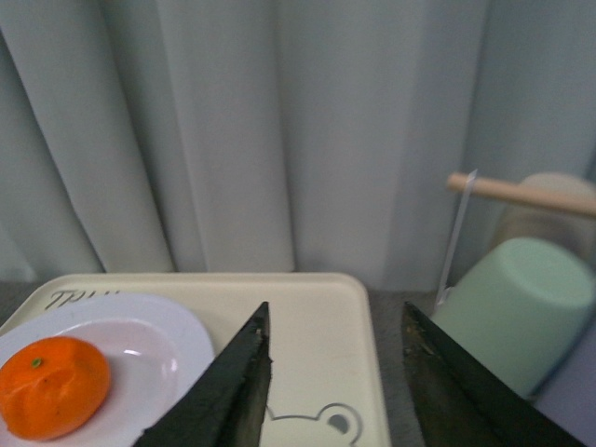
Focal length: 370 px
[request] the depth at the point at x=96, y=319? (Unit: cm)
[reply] 41.4
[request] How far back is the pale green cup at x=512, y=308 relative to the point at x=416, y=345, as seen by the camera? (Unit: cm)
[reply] 12.3
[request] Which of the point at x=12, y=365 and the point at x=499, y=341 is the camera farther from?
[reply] point at x=12, y=365
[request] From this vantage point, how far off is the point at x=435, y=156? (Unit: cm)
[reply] 35.2
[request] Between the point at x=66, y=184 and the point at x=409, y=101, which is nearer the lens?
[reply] point at x=409, y=101
